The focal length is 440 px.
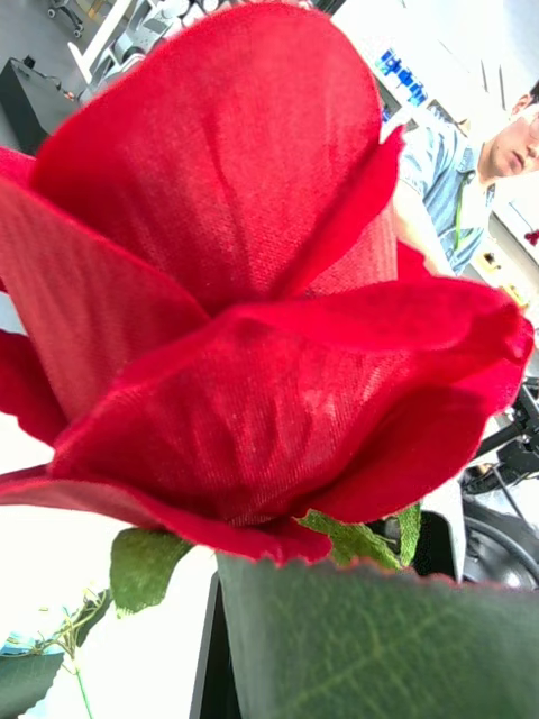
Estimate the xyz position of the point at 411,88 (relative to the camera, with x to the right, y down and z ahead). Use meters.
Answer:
(1.416, -2.671, 4.282)

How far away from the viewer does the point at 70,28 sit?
3.127 meters

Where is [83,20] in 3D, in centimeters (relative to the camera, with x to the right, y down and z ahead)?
(-129.3, -239.2, 306.9)

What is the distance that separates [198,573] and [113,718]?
0.629ft

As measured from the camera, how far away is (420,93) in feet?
13.900

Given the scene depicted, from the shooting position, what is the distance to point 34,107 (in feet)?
7.053

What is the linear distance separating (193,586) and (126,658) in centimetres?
12.9

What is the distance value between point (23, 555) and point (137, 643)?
0.524 ft

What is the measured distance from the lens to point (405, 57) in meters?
4.279

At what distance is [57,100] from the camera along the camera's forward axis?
7.854ft

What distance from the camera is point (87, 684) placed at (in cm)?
42.6

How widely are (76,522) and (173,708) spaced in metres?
0.226

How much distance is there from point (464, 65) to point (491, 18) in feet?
1.184

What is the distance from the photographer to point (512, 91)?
360.8 centimetres

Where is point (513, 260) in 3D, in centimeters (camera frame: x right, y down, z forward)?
(258.6, -104.7, 458.7)

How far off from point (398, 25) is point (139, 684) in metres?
5.509

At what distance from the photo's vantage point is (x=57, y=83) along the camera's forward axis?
263.4 cm

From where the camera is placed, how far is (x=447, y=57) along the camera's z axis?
4.049 meters
